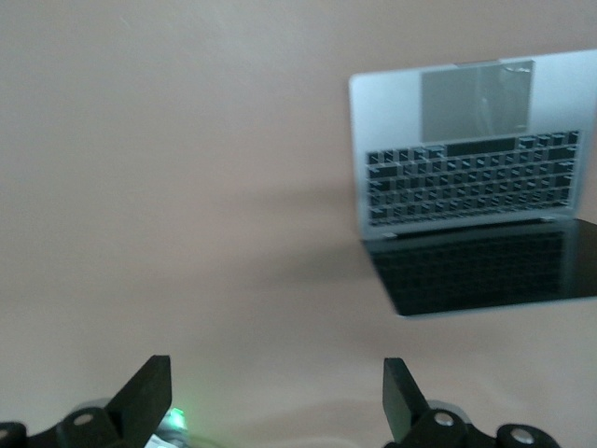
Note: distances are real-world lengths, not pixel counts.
| point-to-point distance the spot at pixel [405, 54]–the spot at pixel [130, 367] | 0.59m |
| dist the spot at pixel [62, 314] to the spot at pixel [181, 115] | 0.34m |
| more remote of the spot at pixel [405, 54] and the spot at pixel [130, 367] | The spot at pixel [130, 367] |
| the spot at pixel [62, 314] depth estimate | 0.52m |
| 3D dist the spot at pixel [576, 221] to the spot at pixel [110, 259] | 0.64m |
| the spot at pixel [181, 115] camera depth | 0.44m |
| the spot at pixel [110, 259] depth from viewpoint | 0.50m |
| sensor-to-spot at pixel [576, 221] distance | 0.49m |
